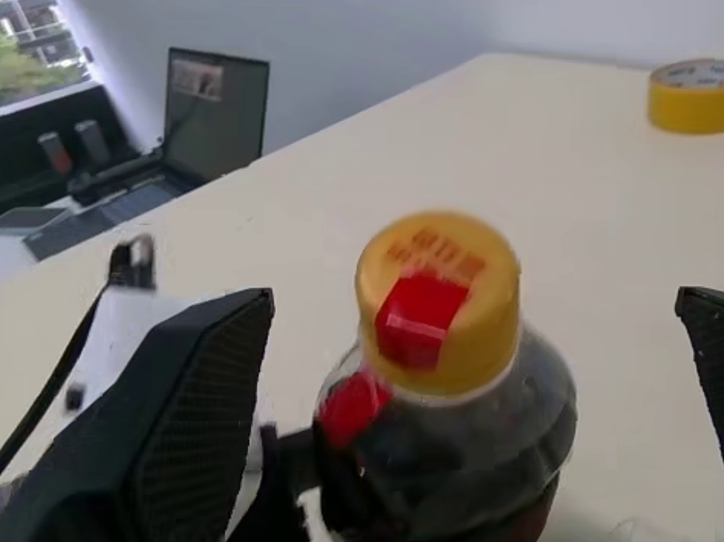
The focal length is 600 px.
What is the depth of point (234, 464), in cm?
8.4
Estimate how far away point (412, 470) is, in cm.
12.2
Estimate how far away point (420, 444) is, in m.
0.121
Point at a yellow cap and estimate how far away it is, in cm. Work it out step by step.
Position in the image: (459, 264)
Edges: (435, 393), (439, 211)
Apparent span = √((439 - 435)² + (393 - 211)²) = 182 px
Actual span ≈ 3.4 cm
Depth = focal length × actual span / apparent span = 600 × 3.4 / 182 = 11.2 cm
